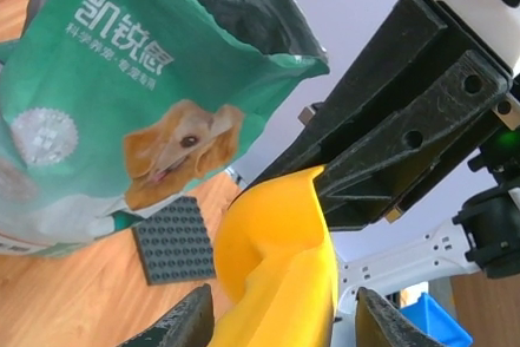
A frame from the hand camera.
How far ahead of your fingertips is the bag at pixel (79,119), counting only the way the gripper faces? Answer in a sentence. -> To be level with the bag, the gripper must still advance 0.18 m.
Tell me the sideways distance I'd have to cover to line up with the bag. Answer in a sentence. -> Lining my fingers up with the bag takes a sideways move of 0.14 m to the left.
